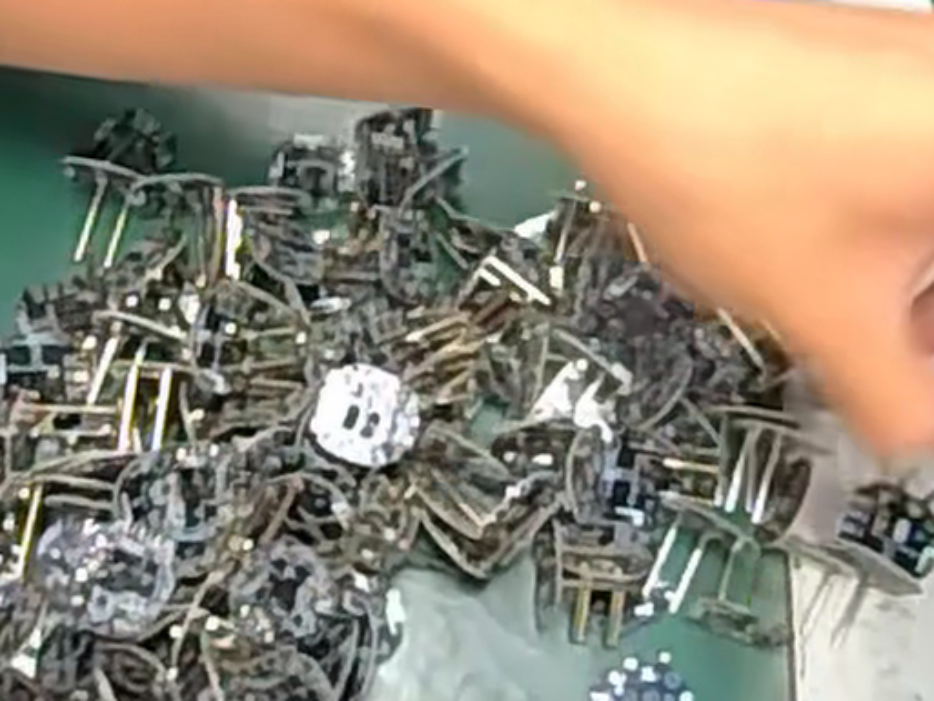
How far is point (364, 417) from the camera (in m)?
0.333
